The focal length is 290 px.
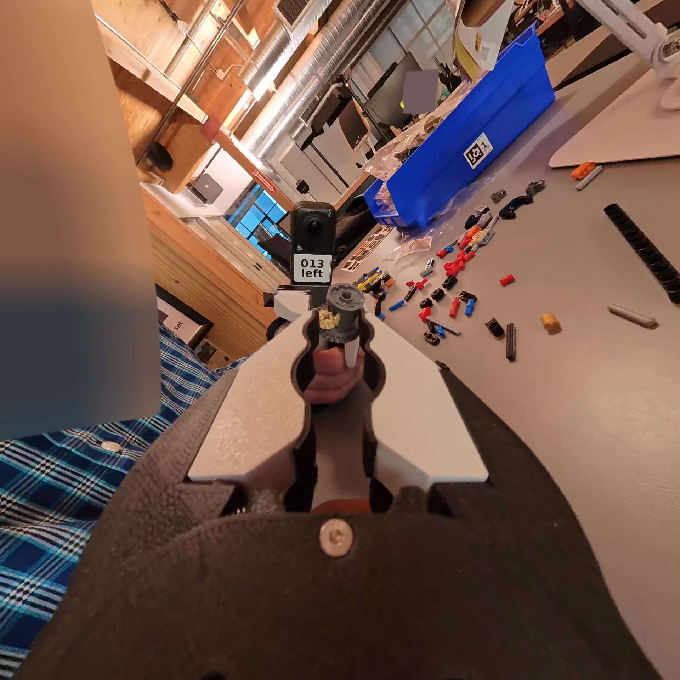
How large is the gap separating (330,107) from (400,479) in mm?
2231

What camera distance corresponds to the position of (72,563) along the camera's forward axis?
138 millimetres

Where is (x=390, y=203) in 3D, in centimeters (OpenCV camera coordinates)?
(10.5, -28.2, 58.8)

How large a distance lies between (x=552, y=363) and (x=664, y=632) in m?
0.11

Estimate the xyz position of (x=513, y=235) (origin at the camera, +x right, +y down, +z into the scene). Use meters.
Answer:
(0.168, -0.101, 0.276)

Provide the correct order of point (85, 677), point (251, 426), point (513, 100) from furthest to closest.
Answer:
point (513, 100)
point (251, 426)
point (85, 677)

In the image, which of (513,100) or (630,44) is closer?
(630,44)

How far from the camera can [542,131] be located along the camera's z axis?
15.47 inches

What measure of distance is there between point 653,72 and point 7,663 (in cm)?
61.1

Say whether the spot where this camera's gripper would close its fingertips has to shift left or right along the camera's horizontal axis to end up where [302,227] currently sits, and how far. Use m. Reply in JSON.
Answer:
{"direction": "left", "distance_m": 0.037}

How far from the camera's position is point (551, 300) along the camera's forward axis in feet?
0.62

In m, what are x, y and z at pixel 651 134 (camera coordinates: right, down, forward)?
(0.240, -0.159, 0.220)

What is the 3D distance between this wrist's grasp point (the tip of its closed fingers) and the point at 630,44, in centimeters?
35.5

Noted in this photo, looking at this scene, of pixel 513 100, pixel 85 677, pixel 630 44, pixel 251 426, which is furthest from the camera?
pixel 513 100

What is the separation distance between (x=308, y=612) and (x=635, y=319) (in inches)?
7.34

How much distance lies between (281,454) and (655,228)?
243 millimetres

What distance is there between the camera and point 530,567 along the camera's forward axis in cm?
4.6

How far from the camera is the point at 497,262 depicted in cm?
26.6

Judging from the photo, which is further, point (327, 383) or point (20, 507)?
point (327, 383)

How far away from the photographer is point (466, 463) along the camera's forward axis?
0.216 ft

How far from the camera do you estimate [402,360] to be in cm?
9.8

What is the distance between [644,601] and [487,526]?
3.38 inches

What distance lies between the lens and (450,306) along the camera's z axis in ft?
0.90

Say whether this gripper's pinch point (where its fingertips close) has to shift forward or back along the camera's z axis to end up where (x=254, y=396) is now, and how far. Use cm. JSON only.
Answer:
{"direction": "back", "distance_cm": 6.9}

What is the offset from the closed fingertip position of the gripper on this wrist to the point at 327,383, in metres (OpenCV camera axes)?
(-0.012, 0.055, 0.109)

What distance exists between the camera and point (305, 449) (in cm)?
7.1

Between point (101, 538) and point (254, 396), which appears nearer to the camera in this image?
point (101, 538)
